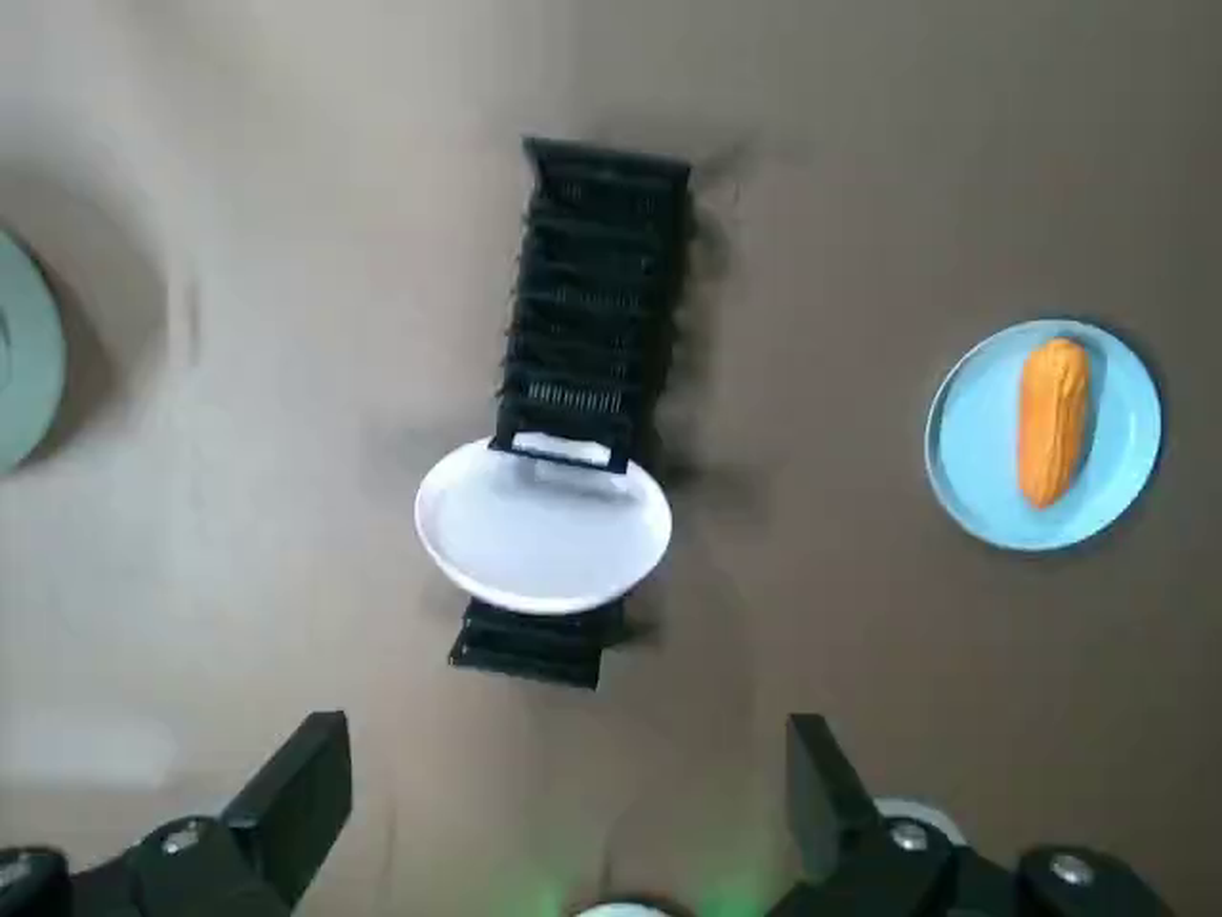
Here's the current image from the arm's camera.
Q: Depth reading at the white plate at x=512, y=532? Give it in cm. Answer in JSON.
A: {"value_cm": 54.3}
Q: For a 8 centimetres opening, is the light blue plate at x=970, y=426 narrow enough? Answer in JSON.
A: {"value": false}
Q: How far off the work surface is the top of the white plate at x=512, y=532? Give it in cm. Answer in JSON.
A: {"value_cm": 16.4}
